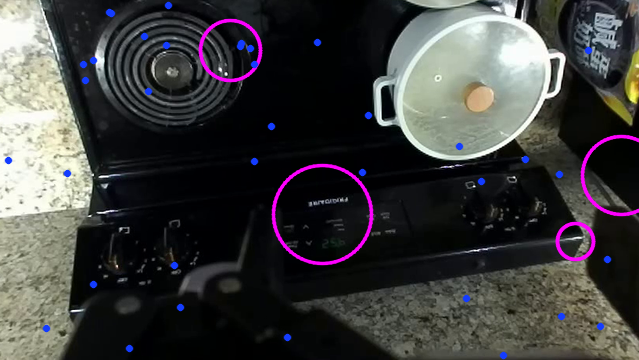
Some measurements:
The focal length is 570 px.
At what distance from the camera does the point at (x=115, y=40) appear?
81.4 centimetres.
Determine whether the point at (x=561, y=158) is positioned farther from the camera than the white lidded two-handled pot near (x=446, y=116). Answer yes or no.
Yes.
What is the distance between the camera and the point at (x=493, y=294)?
89.7 centimetres.
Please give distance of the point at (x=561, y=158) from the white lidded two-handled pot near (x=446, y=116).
38.7 centimetres.
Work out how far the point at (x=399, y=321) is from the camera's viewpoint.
85.3 centimetres.
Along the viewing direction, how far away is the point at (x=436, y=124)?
87.4 centimetres.
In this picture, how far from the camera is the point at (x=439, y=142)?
87.0 centimetres.
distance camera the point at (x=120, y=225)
85.7 centimetres.
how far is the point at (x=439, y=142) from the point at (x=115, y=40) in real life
49.4 centimetres.
